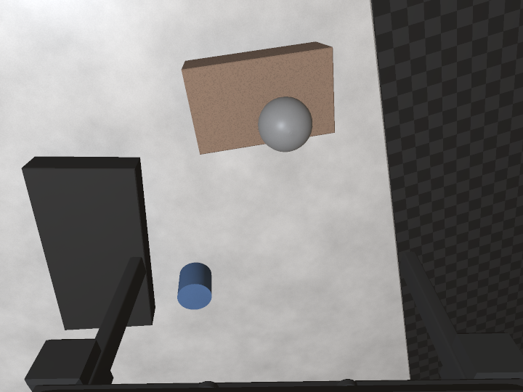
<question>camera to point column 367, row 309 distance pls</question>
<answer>Seen from the camera, point column 367, row 309 lies at a depth of 49.9 cm.</answer>
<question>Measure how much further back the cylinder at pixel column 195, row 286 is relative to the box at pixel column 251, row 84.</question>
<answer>How much farther the cylinder at pixel column 195, row 286 is than the box at pixel column 251, row 84 from the camera: 10.6 cm.</answer>
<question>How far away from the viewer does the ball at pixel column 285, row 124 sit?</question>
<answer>The ball at pixel column 285, row 124 appears at a camera distance of 26.2 cm.</answer>
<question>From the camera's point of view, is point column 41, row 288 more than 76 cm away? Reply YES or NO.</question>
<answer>NO</answer>
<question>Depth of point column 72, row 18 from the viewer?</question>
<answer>In this image, the depth of point column 72, row 18 is roughly 29.5 cm.</answer>
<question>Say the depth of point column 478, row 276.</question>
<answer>The z-distance from the camera to point column 478, row 276 is 161.0 cm.</answer>
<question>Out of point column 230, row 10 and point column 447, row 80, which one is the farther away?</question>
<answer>Depth comparison of point column 230, row 10 and point column 447, row 80: the farther is point column 447, row 80.</answer>
